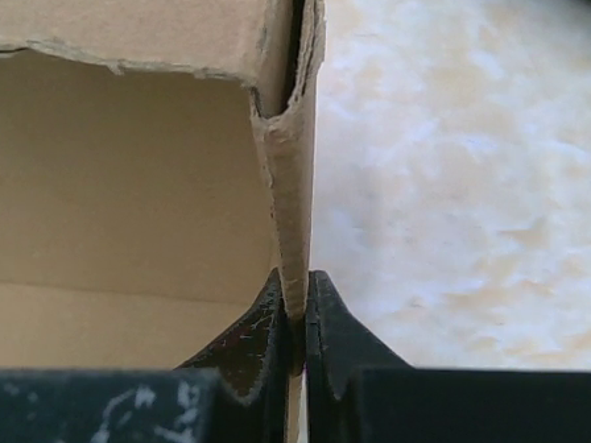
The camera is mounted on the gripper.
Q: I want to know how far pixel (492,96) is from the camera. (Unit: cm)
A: about 29 cm
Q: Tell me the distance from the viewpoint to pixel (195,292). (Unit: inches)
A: about 9 in
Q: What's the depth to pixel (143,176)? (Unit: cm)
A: about 17 cm
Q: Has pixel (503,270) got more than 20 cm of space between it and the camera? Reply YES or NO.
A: YES
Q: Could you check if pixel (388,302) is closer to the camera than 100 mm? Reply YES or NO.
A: NO
